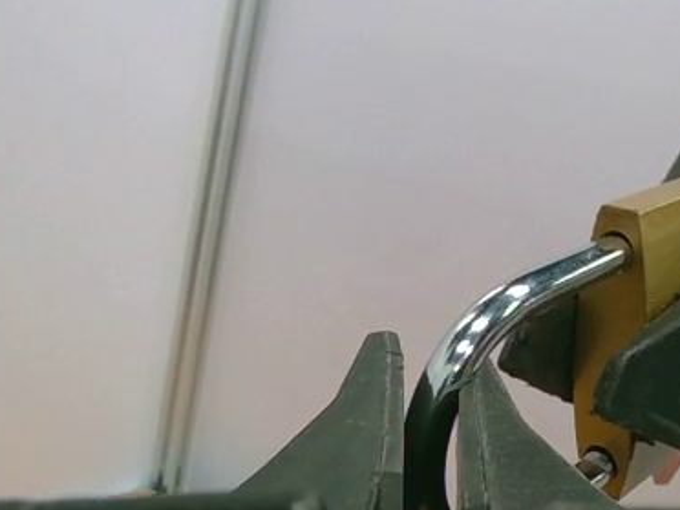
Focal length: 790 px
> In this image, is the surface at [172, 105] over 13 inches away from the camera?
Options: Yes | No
Yes
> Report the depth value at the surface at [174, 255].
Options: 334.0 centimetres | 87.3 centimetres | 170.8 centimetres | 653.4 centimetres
87.3 centimetres
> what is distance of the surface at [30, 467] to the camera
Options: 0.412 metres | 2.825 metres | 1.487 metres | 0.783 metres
0.783 metres
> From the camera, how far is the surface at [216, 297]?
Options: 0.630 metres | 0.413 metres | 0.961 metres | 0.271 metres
0.961 metres
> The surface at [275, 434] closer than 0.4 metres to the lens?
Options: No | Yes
No
